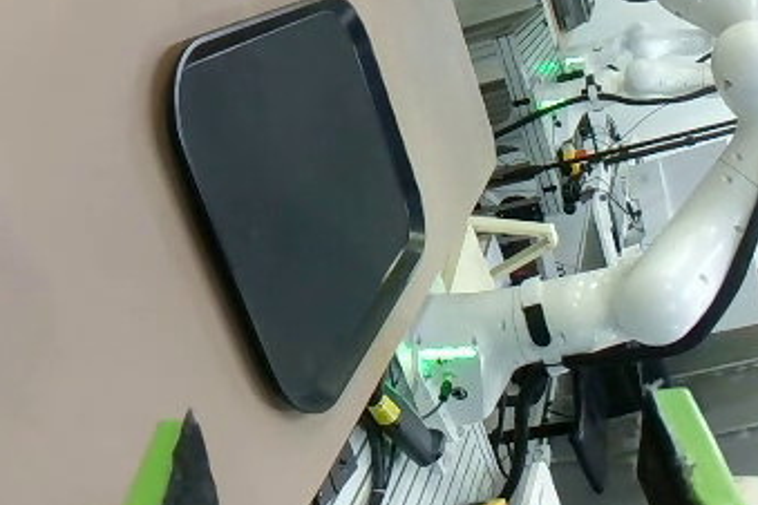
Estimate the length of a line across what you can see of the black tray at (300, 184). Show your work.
True size ≈ 26.5 cm
Edge pixels: (246, 21), (359, 360)
Size in the image = √((359 − 246)² + (360 − 21)²) = 357 px
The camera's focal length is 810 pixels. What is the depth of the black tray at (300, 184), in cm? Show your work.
Depth = focal length × true size ÷ size in the image = 810 × 26.5 ÷ 357 = 60.1 cm
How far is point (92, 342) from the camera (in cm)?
35.9
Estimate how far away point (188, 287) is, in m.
0.444
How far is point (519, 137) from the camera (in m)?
2.542
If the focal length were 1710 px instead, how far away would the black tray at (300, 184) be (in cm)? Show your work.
Depth = focal length × true size ÷ size in the image = 1710 × 26.5 ÷ 357 = 126.9 cm
